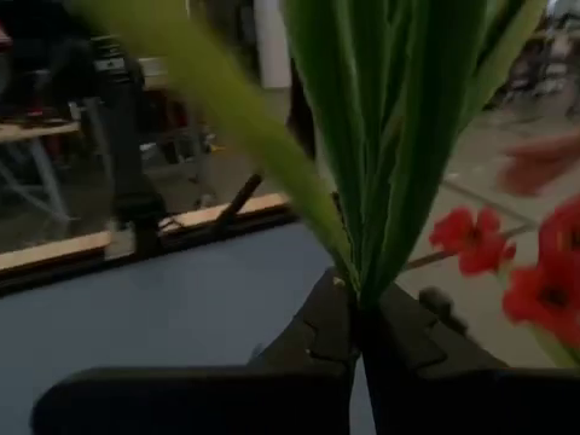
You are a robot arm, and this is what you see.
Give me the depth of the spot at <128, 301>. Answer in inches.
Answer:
Looks like 27.8 in.
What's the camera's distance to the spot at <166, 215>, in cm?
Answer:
82.9 cm.
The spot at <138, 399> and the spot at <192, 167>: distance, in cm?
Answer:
Approximately 416.3 cm.
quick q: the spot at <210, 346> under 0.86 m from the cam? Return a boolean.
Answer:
true
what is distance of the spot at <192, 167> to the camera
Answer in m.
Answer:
I'd estimate 4.055 m.
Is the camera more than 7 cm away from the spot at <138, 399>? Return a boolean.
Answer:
false
